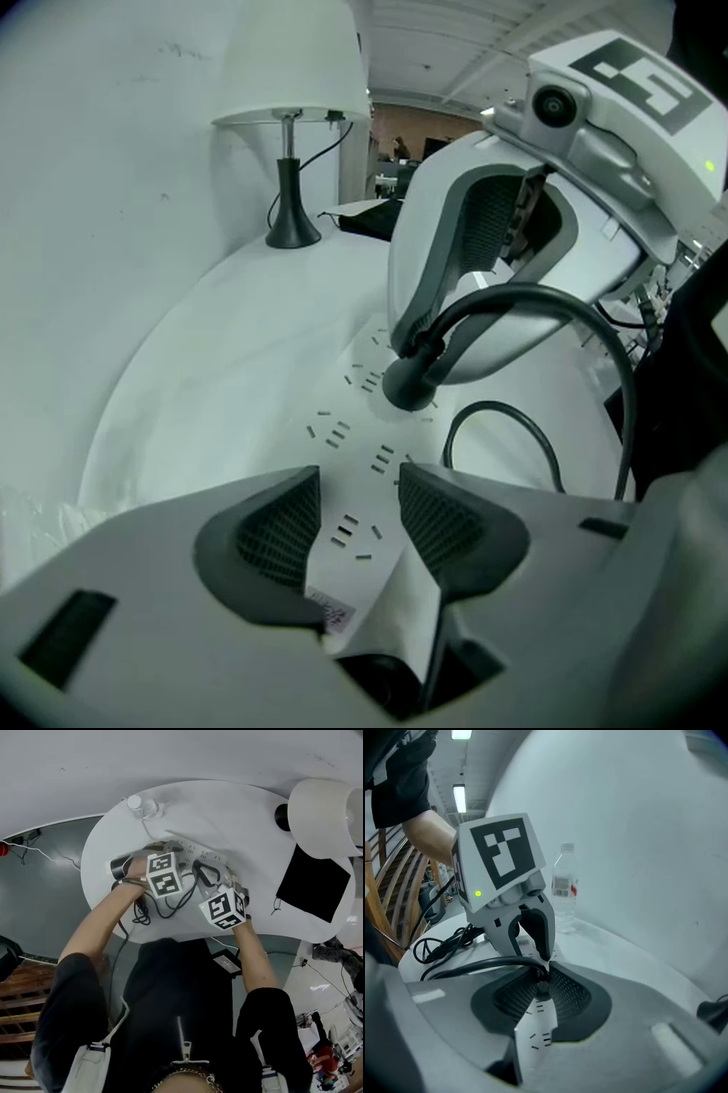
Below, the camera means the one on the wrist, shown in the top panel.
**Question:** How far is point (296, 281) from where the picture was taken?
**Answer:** 25.5 cm

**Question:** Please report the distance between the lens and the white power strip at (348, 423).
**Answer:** 12.3 cm

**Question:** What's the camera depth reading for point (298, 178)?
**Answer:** 26.0 cm

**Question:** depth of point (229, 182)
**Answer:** 24.2 cm

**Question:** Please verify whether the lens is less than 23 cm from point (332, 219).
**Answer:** no

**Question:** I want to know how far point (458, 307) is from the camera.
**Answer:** 8.4 cm

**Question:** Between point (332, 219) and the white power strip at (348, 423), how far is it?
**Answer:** 45.6 cm

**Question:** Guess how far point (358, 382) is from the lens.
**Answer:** 14.1 cm

